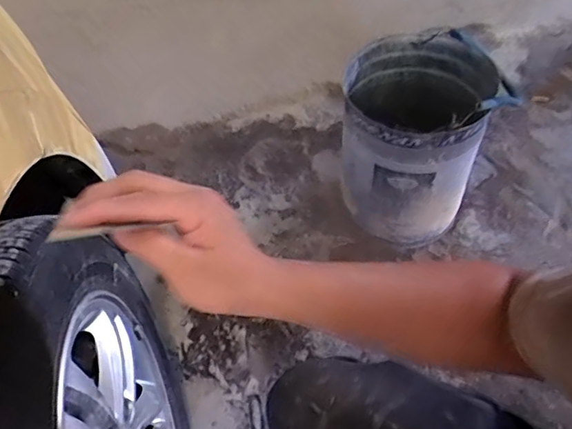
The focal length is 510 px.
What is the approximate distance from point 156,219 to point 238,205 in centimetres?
86.7

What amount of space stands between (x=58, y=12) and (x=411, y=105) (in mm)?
1451

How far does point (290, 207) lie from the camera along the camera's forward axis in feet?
3.92

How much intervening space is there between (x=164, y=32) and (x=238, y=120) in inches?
24.17

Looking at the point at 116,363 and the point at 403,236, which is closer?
the point at 116,363

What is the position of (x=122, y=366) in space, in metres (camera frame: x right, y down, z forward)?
(-0.213, 0.199, 0.670)

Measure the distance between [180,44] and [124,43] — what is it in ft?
0.79

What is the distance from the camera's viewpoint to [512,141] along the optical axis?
1.25 meters

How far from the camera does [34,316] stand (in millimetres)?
453

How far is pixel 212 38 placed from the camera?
167.8 cm

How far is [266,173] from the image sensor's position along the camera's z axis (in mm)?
1243

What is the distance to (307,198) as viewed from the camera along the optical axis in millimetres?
1196

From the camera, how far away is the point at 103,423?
1.886ft

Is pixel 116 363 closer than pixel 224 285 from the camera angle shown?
No

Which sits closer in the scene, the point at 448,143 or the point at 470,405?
the point at 470,405

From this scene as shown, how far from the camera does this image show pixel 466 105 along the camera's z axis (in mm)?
1044

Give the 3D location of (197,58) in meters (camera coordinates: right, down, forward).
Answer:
(-0.307, -0.540, 1.782)

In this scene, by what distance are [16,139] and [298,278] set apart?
11.36 inches

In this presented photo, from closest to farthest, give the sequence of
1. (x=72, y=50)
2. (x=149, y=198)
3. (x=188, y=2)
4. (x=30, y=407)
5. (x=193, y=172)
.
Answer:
1. (x=149, y=198)
2. (x=30, y=407)
3. (x=193, y=172)
4. (x=188, y=2)
5. (x=72, y=50)

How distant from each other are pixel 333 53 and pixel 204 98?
0.57 metres

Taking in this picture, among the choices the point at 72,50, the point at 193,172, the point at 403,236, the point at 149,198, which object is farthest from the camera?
the point at 72,50

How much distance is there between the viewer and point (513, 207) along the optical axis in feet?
3.82

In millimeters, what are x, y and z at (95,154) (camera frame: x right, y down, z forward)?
(-265, -83, 714)
